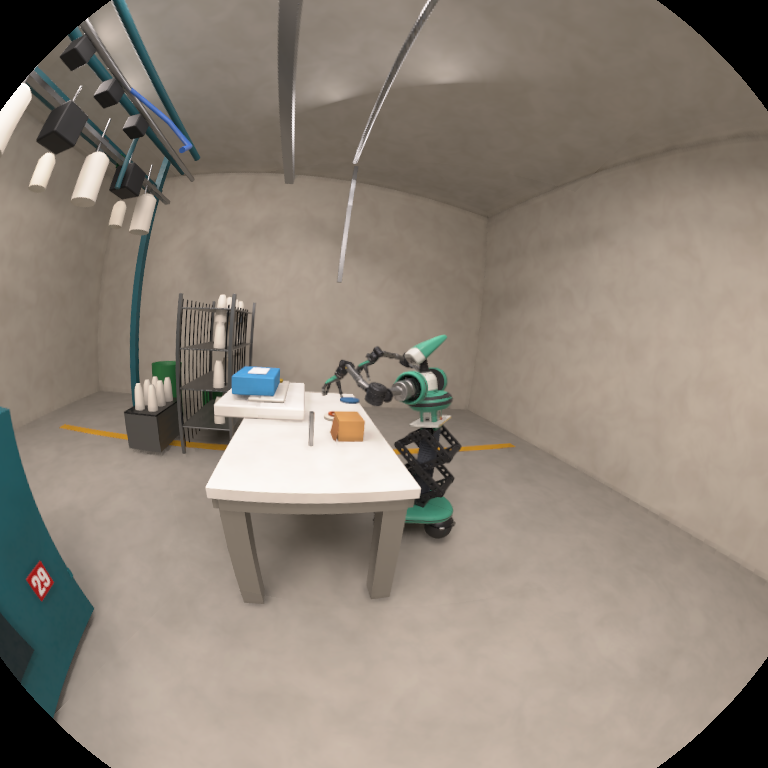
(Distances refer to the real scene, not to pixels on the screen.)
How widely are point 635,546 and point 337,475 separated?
2.567 meters

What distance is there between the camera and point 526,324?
4.223 m

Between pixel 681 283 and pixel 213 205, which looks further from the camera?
pixel 213 205

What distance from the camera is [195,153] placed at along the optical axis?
211.5cm

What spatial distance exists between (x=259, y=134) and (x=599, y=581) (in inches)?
238.85

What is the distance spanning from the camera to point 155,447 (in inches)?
87.05

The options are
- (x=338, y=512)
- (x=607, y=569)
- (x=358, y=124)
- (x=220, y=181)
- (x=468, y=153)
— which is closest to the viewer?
(x=338, y=512)

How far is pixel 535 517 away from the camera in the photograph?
208.1 cm

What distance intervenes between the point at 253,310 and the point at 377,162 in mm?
3044

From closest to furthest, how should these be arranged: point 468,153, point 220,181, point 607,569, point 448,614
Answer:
point 448,614 < point 607,569 < point 468,153 < point 220,181

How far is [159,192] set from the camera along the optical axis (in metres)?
2.221

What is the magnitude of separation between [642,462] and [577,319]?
206.4 centimetres

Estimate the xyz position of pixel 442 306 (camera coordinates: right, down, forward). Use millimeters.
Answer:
(1124, -1489, 5243)

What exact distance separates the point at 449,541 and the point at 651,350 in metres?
2.914

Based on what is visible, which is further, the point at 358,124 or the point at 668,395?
the point at 358,124

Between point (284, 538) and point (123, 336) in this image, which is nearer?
point (284, 538)

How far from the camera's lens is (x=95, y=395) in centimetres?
335.6

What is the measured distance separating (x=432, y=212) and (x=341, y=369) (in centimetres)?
472.0

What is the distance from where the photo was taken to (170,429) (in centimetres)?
249.8

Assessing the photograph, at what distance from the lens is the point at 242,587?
1.028m

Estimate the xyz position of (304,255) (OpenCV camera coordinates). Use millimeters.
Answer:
(-1357, -2194, 4382)

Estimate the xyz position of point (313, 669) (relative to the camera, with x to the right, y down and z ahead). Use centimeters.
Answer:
(-30.8, 124.6, 76.1)

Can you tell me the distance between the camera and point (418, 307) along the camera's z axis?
5.119m
